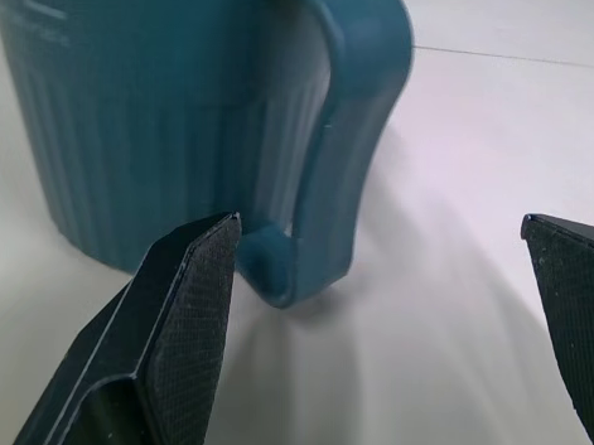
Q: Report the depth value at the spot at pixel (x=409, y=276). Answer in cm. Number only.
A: 15.8
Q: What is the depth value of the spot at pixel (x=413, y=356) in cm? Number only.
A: 13.6
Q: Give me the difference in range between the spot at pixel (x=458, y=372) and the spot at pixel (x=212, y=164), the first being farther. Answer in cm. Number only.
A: 2.5
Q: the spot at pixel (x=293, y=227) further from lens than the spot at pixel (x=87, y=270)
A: nope
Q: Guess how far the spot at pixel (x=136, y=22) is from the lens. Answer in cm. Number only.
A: 8.5
